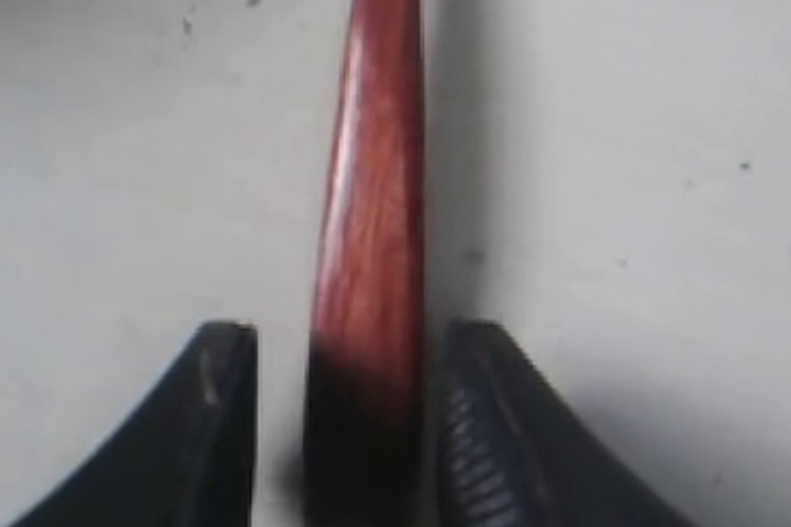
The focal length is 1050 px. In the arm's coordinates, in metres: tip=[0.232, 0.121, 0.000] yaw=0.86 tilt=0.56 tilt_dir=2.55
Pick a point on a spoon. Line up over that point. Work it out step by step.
Spoon: pixel (386, 77)
Where the gripper would land: (355, 395)
Gap right in the image ≈ 0.003 m
Gap up in the image ≈ 0.038 m
Image right, in the arm's axes = (cos(yaw), sin(yaw)) = (cos(0.86), sin(0.86)) = (0.652, 0.758)
Image up, in the arm's axes = (-sin(yaw), cos(yaw)) = (-0.758, 0.652)
Move = gap right × image right + gap up × image up = 0.003 × (0.652, 0.758) + 0.038 × (-0.758, 0.652) = (-0.027, 0.027) m
Target = tip + move = (0.232, 0.121) + (-0.027, 0.027) = (0.205, 0.148) m
Length of the move = √((-0.027)² + 0.027²) = 0.038 m
Lined up to begin with (within 0.02 m)? 0.038 ≥ 0.02, so no
